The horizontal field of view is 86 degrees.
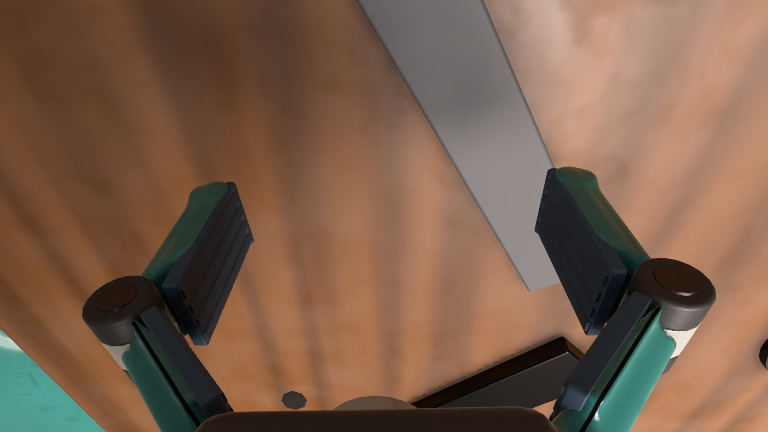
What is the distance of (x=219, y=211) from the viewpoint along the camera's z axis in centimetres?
12.0

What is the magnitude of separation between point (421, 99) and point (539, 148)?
0.06 meters

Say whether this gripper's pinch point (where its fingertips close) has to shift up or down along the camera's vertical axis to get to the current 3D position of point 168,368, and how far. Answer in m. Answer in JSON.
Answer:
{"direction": "down", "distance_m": 0.033}

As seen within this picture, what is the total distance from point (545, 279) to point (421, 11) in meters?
0.16

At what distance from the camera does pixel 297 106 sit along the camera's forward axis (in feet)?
0.62

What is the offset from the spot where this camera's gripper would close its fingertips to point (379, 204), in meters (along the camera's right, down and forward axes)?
(-0.005, -0.002, 0.085)

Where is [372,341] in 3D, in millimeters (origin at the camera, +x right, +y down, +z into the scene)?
(-8, 90, 297)

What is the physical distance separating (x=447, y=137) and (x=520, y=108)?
3.3cm

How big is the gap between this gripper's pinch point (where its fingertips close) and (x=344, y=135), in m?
0.07

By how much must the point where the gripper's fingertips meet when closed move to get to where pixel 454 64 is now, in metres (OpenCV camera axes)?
(0.026, -0.057, 0.029)

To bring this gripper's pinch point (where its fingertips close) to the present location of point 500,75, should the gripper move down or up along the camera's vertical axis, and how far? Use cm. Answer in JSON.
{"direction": "up", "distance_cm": 5.3}

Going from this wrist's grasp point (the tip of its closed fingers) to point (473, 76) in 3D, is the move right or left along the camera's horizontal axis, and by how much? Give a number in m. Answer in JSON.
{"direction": "right", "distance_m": 0.034}

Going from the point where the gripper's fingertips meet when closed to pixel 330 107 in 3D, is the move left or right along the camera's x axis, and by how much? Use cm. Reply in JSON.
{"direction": "left", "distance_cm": 2.6}

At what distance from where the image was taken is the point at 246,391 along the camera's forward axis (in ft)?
1.15

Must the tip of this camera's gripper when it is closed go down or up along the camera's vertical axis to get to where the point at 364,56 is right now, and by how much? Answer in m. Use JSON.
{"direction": "up", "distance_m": 0.063}

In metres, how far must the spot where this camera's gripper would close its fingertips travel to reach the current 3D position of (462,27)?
0.08

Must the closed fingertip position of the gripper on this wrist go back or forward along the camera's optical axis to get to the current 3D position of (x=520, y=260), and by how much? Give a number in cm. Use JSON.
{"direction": "forward", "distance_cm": 9.4}

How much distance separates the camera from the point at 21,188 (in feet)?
0.74

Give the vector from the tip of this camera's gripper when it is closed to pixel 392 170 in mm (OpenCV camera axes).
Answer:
(2, -19, 71)

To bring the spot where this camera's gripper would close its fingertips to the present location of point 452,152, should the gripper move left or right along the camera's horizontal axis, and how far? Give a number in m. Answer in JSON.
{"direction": "right", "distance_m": 0.029}
